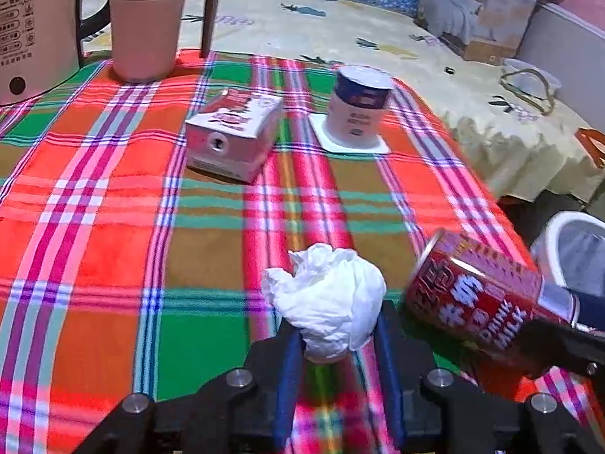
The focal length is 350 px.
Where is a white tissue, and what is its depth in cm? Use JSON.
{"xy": [331, 295], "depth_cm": 10.3}
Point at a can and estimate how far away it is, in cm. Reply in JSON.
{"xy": [463, 287], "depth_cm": 14.9}
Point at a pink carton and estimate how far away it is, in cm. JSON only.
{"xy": [231, 137], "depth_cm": 20.4}
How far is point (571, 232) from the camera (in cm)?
32.4
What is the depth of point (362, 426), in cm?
13.4
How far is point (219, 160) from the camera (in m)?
0.21
